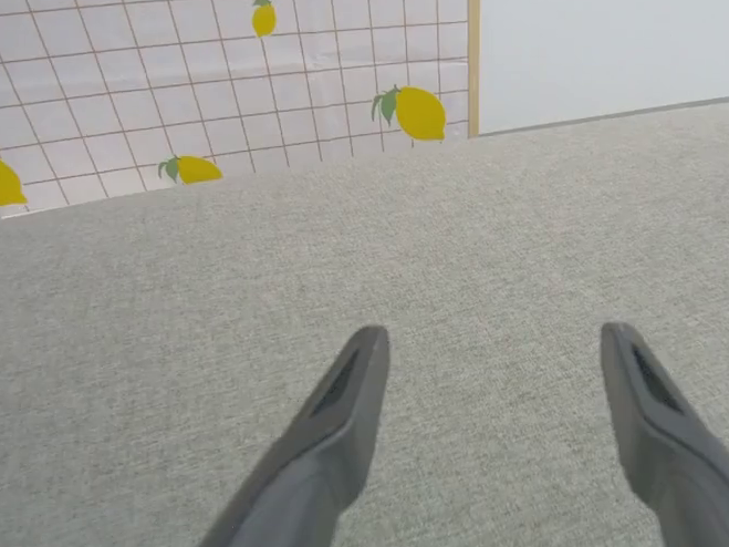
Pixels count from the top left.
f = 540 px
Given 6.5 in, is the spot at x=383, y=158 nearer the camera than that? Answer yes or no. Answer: no
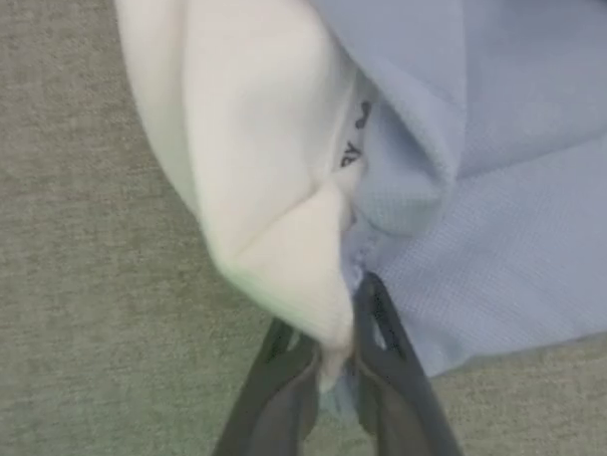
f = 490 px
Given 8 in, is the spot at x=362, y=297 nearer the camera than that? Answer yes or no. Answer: yes
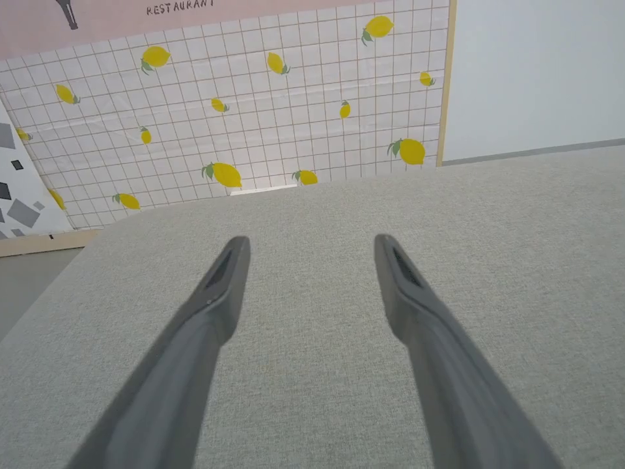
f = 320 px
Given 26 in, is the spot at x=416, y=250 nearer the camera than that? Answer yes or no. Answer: yes
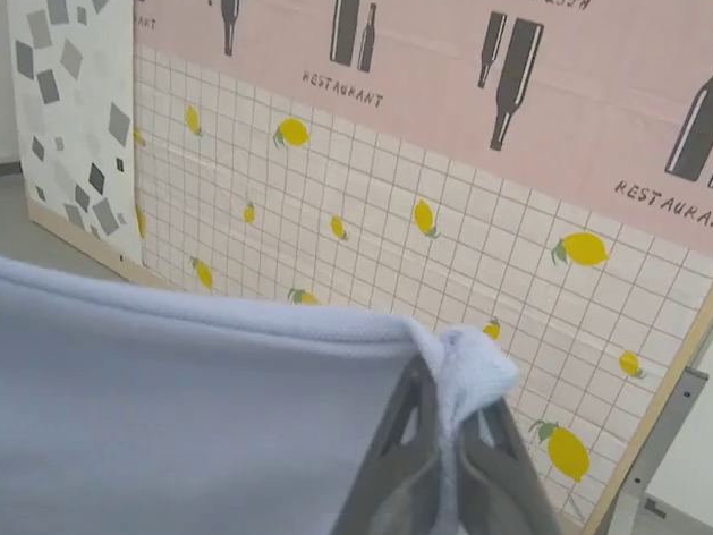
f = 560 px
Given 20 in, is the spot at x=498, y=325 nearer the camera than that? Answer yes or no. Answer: no
